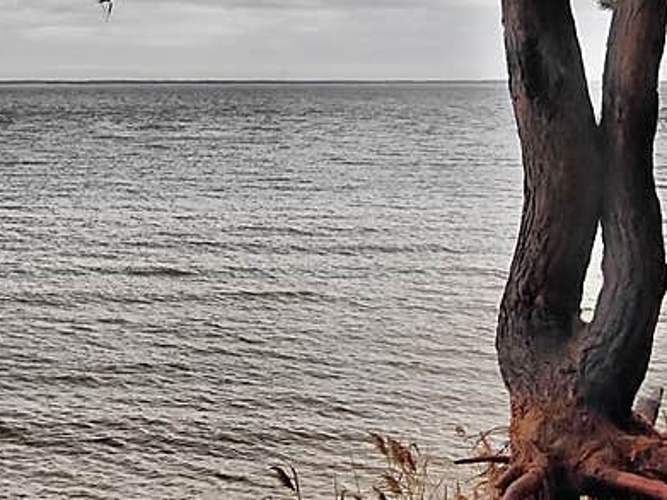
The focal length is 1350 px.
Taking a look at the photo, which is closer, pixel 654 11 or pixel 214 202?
pixel 654 11

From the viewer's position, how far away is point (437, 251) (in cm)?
2761

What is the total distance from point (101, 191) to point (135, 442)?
30.6 m

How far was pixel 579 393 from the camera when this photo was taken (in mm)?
7599

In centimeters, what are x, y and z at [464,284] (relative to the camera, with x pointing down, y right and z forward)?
(58, 226, 2306)

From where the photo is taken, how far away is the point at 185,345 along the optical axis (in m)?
18.0

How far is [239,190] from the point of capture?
4318cm

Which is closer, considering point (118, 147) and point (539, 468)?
point (539, 468)

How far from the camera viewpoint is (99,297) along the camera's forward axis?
2223cm

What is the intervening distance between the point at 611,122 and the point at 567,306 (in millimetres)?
1099

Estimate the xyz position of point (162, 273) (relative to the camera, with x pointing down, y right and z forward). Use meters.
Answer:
(0.44, -3.14, 24.95)

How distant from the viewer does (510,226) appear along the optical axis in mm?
33602

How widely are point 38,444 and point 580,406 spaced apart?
7.33 metres

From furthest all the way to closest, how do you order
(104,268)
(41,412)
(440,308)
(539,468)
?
(104,268), (440,308), (41,412), (539,468)

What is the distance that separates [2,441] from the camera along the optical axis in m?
13.6

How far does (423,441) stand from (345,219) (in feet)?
69.5

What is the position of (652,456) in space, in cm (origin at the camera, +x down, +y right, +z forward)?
(113, 175, 734)

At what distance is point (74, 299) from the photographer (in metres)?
22.1

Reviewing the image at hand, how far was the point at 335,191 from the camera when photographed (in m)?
42.6

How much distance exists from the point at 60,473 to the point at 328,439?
2.64 m

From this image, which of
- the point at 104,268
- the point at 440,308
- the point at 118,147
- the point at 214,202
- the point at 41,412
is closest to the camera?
the point at 41,412

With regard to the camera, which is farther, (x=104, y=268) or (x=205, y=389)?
(x=104, y=268)

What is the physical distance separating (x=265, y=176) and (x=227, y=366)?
108 feet
